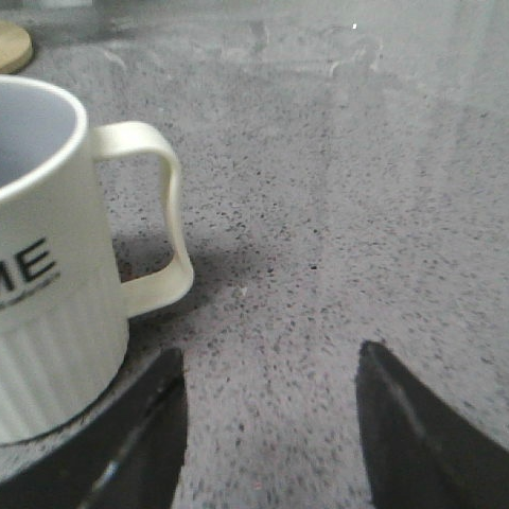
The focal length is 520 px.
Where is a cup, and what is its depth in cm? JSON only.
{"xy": [34, 306], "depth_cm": 14.4}
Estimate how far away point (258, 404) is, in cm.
18.8
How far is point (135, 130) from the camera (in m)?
0.168
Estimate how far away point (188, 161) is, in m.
0.310
